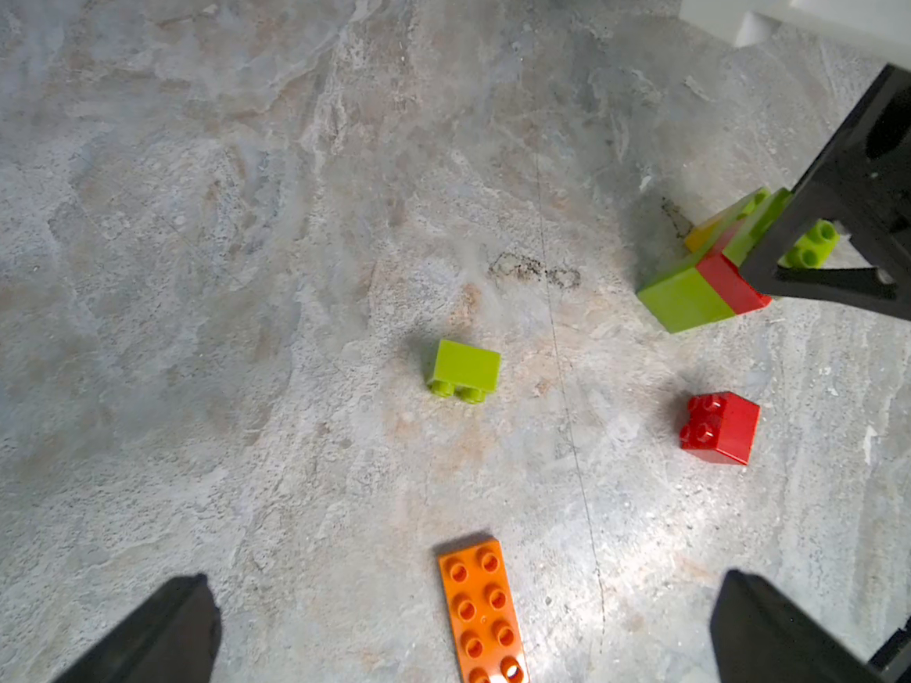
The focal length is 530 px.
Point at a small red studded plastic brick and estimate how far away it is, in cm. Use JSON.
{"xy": [718, 434], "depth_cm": 27.7}
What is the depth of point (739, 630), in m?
0.087
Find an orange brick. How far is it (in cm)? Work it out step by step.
Location: (473, 574)
Edge pixels: (452, 628), (515, 615)
Apparent span = sqrt((515 - 452)^2 + (628 - 615)^2) = 64 px
Real span ≈ 3.2 cm
Depth = focal length * real span / apparent span = 530 * 3.2 / 64 = 26.5 cm
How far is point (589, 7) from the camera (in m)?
0.355
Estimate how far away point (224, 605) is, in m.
0.247
